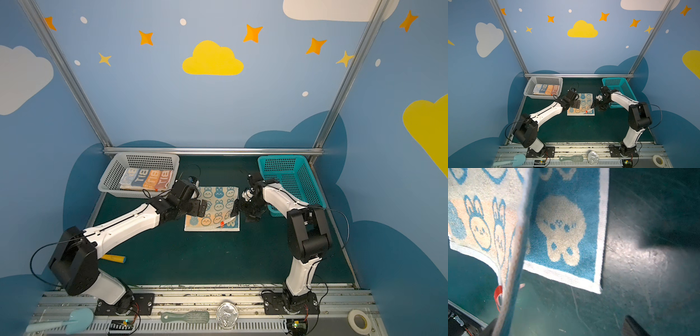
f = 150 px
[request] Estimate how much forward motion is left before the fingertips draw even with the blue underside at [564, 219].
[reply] 6.6 cm.
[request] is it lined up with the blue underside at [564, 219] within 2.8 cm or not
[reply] No.
